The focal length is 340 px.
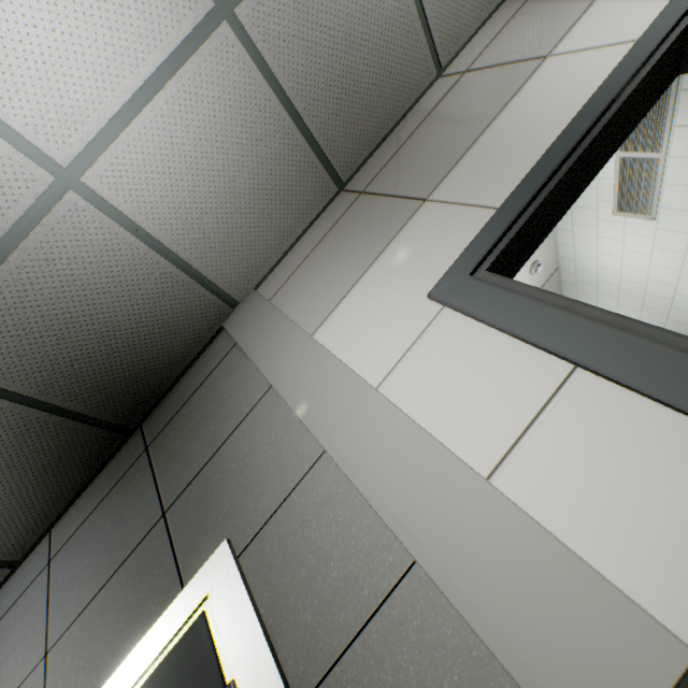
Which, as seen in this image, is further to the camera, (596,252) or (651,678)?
(596,252)

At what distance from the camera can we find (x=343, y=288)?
173cm

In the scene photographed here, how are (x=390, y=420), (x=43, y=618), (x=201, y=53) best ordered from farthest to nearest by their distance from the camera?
(x=43, y=618)
(x=201, y=53)
(x=390, y=420)

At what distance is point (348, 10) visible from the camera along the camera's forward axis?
1.78 metres

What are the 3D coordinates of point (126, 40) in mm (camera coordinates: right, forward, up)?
(-868, 1371, 1210)

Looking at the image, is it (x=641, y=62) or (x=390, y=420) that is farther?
(x=641, y=62)

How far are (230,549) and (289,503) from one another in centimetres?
29

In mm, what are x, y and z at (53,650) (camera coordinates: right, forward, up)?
(-1329, 1572, -1403)

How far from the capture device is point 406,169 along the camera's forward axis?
6.40ft

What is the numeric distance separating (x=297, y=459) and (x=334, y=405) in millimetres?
264

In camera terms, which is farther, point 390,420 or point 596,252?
point 596,252

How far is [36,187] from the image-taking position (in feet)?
4.61

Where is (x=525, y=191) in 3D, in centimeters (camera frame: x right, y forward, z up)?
(73, 139, 61)

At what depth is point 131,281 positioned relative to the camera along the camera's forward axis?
1.75m

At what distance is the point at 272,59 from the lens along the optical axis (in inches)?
66.2

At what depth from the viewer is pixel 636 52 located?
1.44 m

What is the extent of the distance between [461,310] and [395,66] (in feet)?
5.63

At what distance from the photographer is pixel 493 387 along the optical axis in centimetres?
110

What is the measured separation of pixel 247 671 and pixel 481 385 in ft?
3.75

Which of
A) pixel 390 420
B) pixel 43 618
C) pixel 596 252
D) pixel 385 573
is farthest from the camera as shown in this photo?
pixel 596 252

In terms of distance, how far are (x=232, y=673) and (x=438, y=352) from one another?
4.10 feet

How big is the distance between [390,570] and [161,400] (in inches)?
67.7

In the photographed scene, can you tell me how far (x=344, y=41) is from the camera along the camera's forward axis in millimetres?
1831
